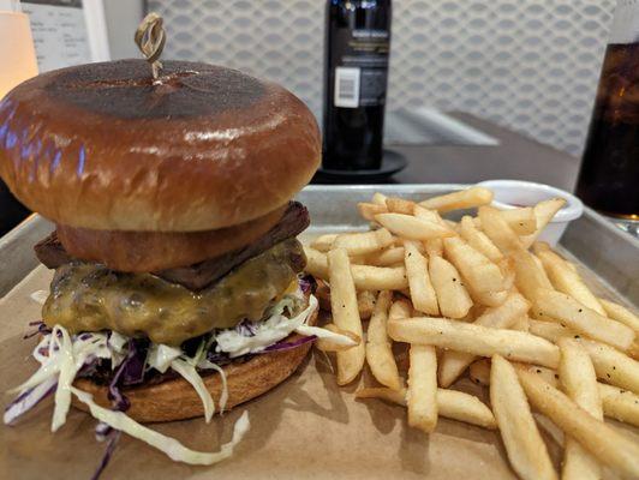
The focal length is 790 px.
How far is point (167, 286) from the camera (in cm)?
31.4
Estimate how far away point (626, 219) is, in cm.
48.8
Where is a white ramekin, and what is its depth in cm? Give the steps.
Pixel: (531, 198)
Edges: (482, 181), (578, 217)
Apparent span = sqrt((578 - 482)**2 + (217 - 181)**2) = 103 px
Real span ~ 6.1 cm
Distance = focal length * real span / apparent span = 790 * 6.1 / 103 = 46.8 cm
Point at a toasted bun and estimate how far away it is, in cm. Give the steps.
Pixel: (186, 396)
Edges: (76, 406), (306, 353)
Apparent span = sqrt((306 - 76)**2 + (406 - 353)**2) = 236 px
Real span ~ 9.6 cm
Distance = focal length * real span / apparent span = 790 * 9.6 / 236 = 32.1 cm
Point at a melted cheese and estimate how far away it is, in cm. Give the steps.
Pixel: (167, 299)
Edges: (42, 311), (294, 280)
Apparent span = sqrt((294 - 42)**2 + (311 - 280)**2) = 254 px
Real span ~ 10.1 cm
Distance = focal length * real span / apparent span = 790 * 10.1 / 254 = 31.4 cm
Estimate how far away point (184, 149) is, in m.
0.287
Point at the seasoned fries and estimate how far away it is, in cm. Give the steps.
Pixel: (475, 340)
Edges: (388, 325), (559, 354)
Apparent span = sqrt((559 - 388)**2 + (354 - 325)**2) = 173 px
Real span ~ 7.1 cm
Distance = focal length * real span / apparent span = 790 * 7.1 / 173 = 32.4 cm
